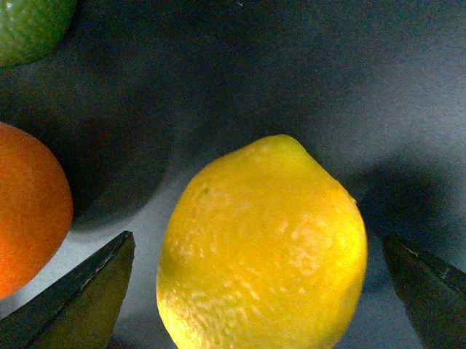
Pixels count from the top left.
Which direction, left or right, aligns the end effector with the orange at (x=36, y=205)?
left
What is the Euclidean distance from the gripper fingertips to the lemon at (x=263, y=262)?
1.0 inches
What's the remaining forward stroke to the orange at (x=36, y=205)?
1.2 inches
